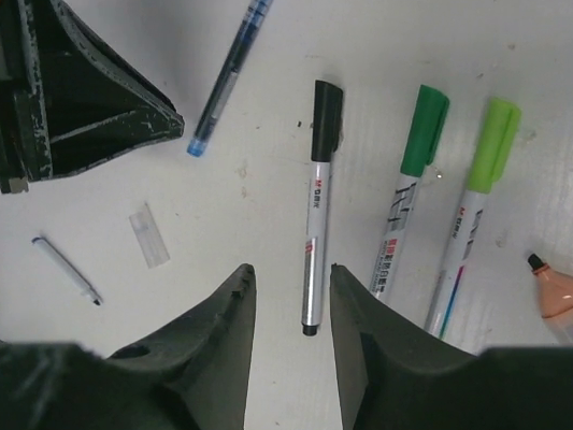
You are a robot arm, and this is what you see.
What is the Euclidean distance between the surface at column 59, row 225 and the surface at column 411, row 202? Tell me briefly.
Close to 29.1 cm.
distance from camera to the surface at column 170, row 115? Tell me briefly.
Roughly 23.1 cm.
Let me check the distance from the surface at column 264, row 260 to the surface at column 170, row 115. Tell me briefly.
About 10.0 cm.
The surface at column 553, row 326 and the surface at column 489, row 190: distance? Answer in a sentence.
My estimate is 6.5 cm.
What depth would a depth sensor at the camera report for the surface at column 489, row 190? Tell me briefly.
19.2 cm.
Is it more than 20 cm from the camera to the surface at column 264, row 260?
yes
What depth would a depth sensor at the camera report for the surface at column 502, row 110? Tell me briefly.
About 17.7 cm.
